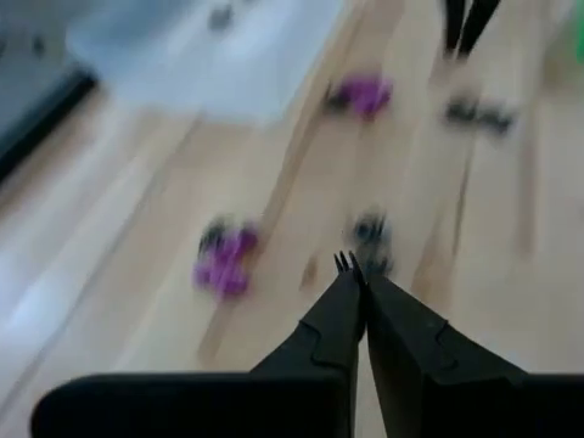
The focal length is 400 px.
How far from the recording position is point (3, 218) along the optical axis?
32.1cm

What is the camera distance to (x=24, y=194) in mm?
334

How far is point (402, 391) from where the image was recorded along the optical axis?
70 millimetres

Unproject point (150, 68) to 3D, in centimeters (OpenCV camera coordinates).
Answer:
(-11.0, -11.8, 31.9)

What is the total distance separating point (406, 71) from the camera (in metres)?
0.34

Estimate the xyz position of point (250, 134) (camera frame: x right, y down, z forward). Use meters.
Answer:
(-0.034, -0.069, 0.329)

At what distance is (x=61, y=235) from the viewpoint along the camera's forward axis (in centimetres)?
29.9

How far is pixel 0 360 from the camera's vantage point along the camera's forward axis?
0.815 ft

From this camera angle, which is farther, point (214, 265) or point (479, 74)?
point (479, 74)

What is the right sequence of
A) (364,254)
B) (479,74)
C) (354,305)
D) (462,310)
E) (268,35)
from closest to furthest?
(354,305) → (462,310) → (364,254) → (479,74) → (268,35)

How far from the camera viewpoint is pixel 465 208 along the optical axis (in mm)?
250

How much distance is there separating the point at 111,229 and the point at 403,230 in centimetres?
20.6

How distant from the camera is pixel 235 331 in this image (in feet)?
0.76

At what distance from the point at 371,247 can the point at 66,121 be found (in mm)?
313

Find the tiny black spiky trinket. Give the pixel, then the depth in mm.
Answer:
[371,229], 252 mm

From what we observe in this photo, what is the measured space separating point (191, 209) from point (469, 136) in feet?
0.70

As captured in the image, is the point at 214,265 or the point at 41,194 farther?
the point at 41,194

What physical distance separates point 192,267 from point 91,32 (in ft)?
0.77
